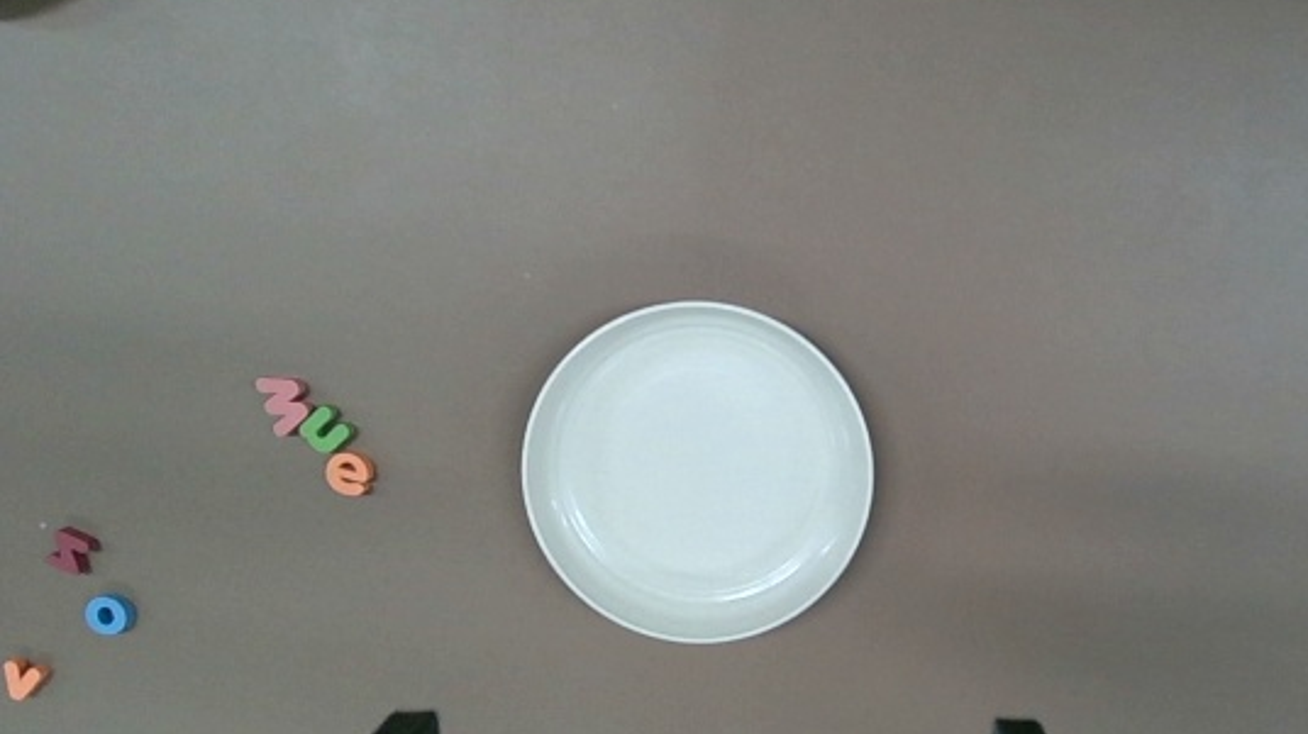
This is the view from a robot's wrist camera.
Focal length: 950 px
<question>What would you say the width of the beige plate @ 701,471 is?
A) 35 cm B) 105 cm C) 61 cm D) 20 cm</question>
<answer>D</answer>
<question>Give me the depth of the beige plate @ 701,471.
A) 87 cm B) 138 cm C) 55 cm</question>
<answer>C</answer>
